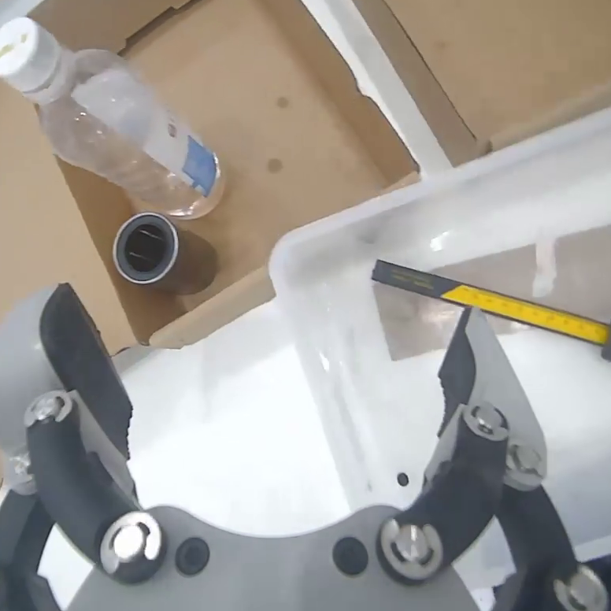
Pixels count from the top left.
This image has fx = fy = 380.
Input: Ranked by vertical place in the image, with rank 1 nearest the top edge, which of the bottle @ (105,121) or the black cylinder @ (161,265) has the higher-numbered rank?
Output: the black cylinder
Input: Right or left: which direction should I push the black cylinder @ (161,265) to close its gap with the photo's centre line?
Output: right
